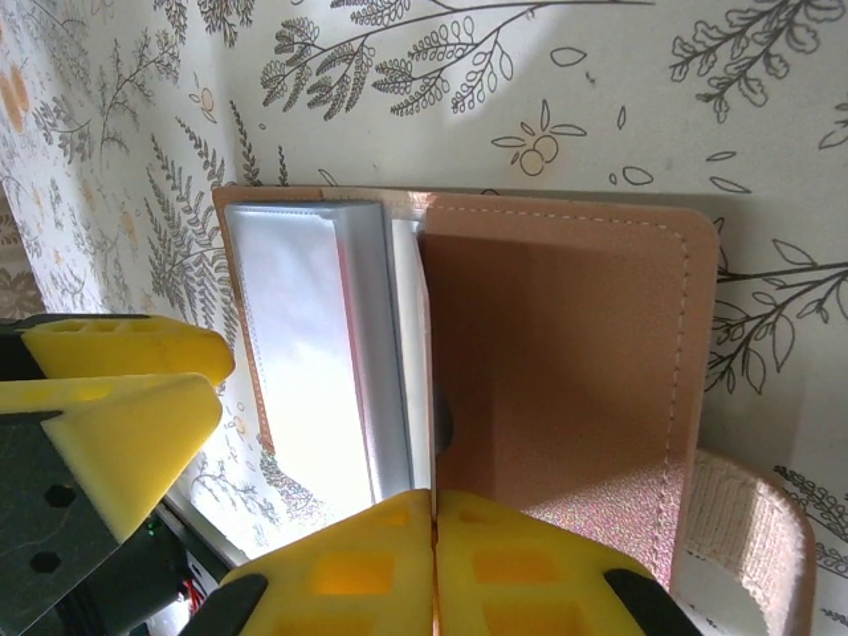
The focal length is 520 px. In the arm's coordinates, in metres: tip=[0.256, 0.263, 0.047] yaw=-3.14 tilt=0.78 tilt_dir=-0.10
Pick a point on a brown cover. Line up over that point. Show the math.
Brown cover: at (570, 358)
Spot straight below the gripper: (521, 449)
Gap right in the image ≈ 0.010 m
Gap up in the image ≈ 0.024 m
Image right, in the arm's axes = (cos(yaw), sin(yaw)) = (cos(-3.14), sin(-3.14)) = (-1.000, -0.002)
Image up, in the arm's axes = (-sin(yaw), cos(yaw)) = (0.002, -1.000)
Move = gap right × image right + gap up × image up = 0.010 × (-1.000, -0.002) + 0.024 × (0.002, -1.000) = (-0.010, -0.024) m
Target = tip + move = (0.256, 0.263) + (-0.010, -0.024) = (0.246, 0.239) m
Length of the move = √((-0.010)² + (-0.024)²) = 0.026 m
Already lined up (within 0.02 m)? 0.026 ≥ 0.02, so no
